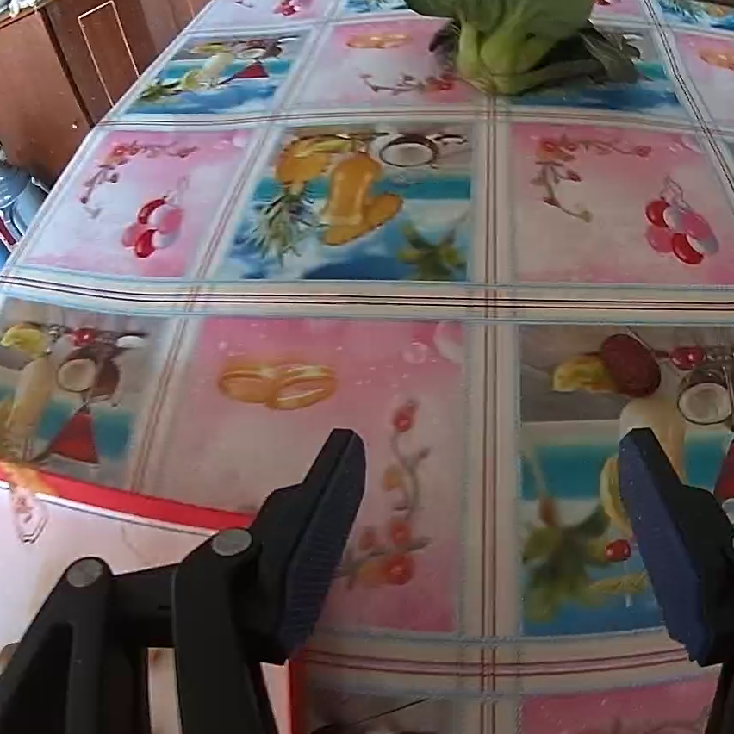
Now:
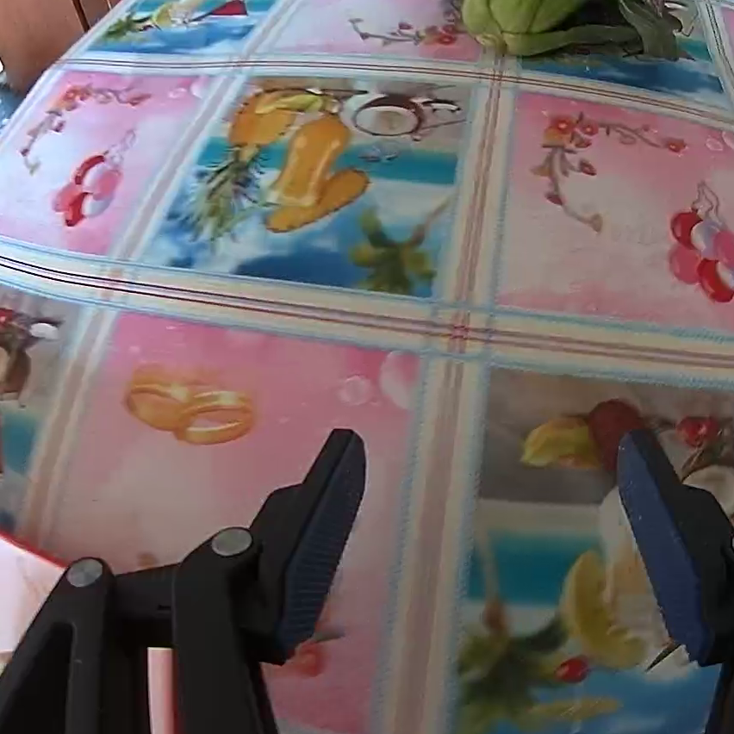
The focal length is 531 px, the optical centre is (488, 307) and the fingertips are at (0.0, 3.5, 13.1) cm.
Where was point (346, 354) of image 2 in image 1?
[406, 327]
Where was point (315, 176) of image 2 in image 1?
[357, 201]
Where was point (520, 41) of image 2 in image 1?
[508, 82]
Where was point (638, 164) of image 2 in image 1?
[614, 168]
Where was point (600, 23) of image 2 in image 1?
[571, 59]
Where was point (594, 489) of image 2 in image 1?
[611, 407]
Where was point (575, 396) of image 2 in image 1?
[587, 340]
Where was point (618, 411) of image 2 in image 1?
[622, 345]
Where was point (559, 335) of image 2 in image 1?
[568, 298]
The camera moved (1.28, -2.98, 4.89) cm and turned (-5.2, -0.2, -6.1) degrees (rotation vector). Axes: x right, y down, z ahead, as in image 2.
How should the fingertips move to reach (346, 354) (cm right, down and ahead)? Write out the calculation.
Match in image 1: (406, 327)
Lens distortion: small
Corrected for the turn = (406, 327) rotated by (5.2, 0.2, 6.1) degrees = (409, 270)
Shift in y = 270 - 354 = -84 px
Pixels from centre = 270 - 307 = -37 px
Depth = (focal length · move down - pixels from centre · move ahead) / shift = (531 · (-2.98) - (-37) · 4.89) / (-84) = (-1582.38 - (-180.93)) / (-84) = -1401.45 / (-84) = 16.7 cm
Right of the camera = (x - centre x) · depth / focal length = (346 - 488) · 16.7 / 531 = -4.5 cm
Down from the camera = (y - centre y) · depth / focal length = (354 - 307) · 16.7 / 531 = 1.5 cm
From the fingertips = (right, down, depth) - fingertips = (-4.5, 1.5, 16.7) - (0.0, 3.5, 13.1) = (-4.5, -2.0, 3.6) cm
Would closing now pinch that exact spot? no
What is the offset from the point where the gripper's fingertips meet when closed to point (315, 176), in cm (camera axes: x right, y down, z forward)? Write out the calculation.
Match in image 1: (357, 201)
Lens distortion: too large to triangulate
Depth by eye ≈ 20.4 cm
Right of the camera ≈ -7.1 cm
Down from the camera ≈ -5.4 cm
From the fingertips = (right, down, depth) - fingertips = (-7.1, -5.4, 20.4) - (0.0, 3.5, 13.1) = (-7.1, -8.9, 7.3) cm
Would closing now pinch that exact spot? no
